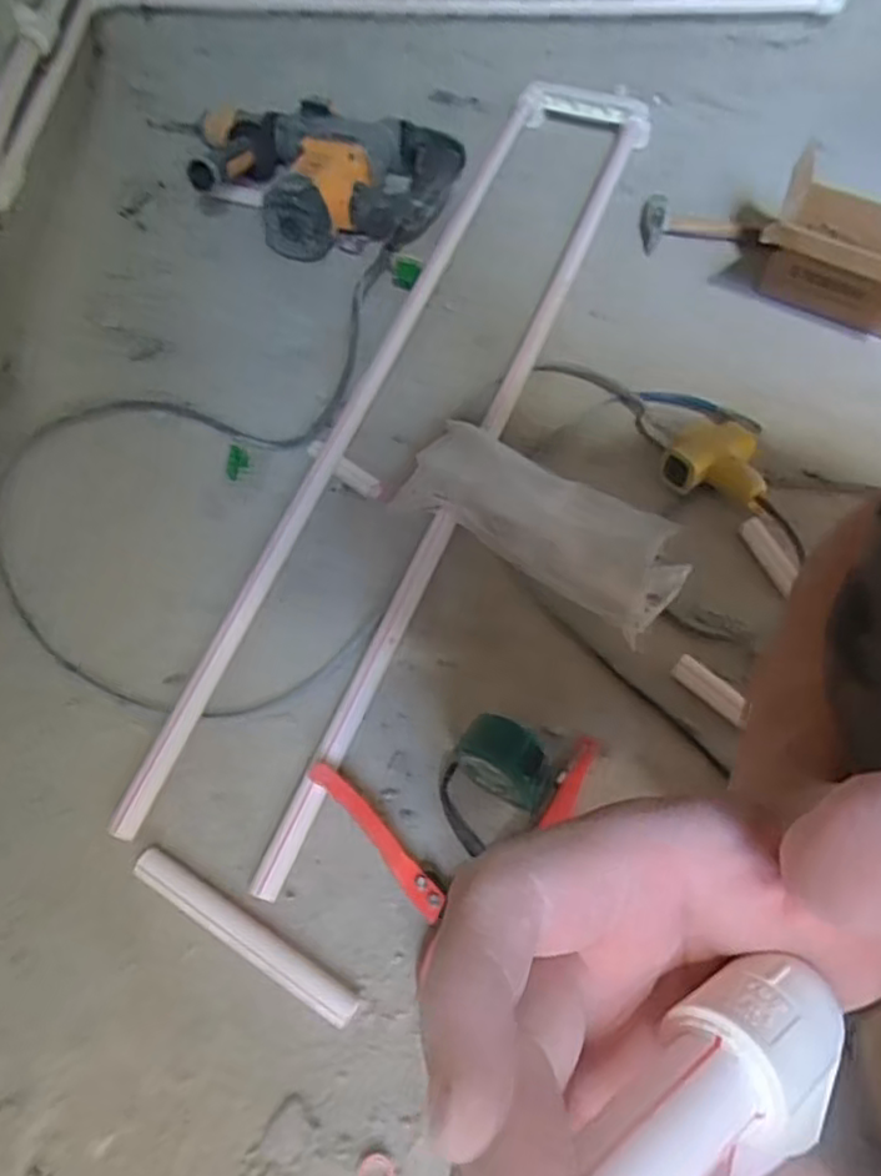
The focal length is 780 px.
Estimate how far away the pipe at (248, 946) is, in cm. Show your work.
Edges: (140, 855), (354, 1016)
Actual size ≈ 17.2 cm
Size in the image = √((354 − 140)² + (1016 − 855)²) = 268 px
Distance = focal length × actual size ÷ size in the image = 780 × 17.2 ÷ 268 = 50.1 cm
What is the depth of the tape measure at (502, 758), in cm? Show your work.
Edges: (462, 734), (549, 784)
Actual size ≈ 7.0 cm
Size in the image = √((549 − 462)² + (784 − 734)²) = 100 px
Distance = focal length × actual size ÷ size in the image = 780 × 7.0 ÷ 100 = 54.6 cm
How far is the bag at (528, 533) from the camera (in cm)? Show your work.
Edges: (420, 451), (674, 599)
Actual size ≈ 25.0 cm
Size in the image = √((674 − 420)² + (599 − 451)²) = 294 px
Distance = focal length × actual size ÷ size in the image = 780 × 25.0 ÷ 294 = 66.3 cm
